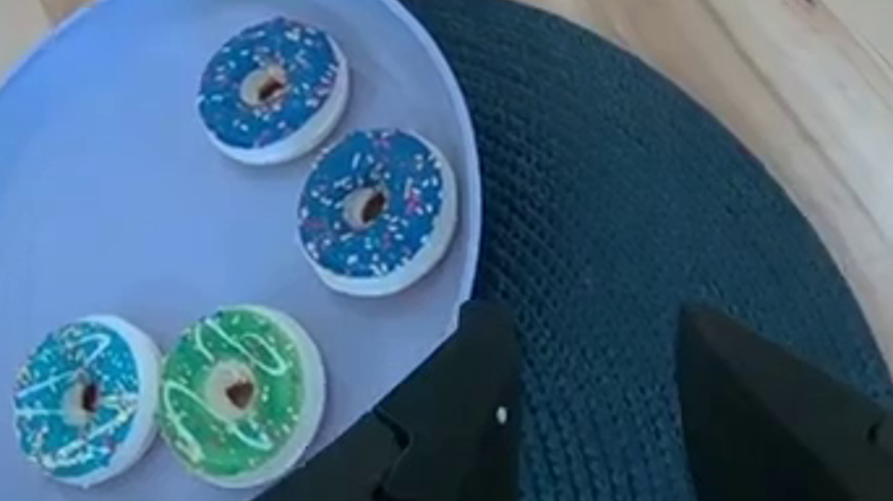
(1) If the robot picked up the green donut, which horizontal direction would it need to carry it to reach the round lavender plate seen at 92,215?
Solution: Left.
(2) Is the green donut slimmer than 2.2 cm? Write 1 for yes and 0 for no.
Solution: 0
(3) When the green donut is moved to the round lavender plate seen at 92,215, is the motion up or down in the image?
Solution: Up.
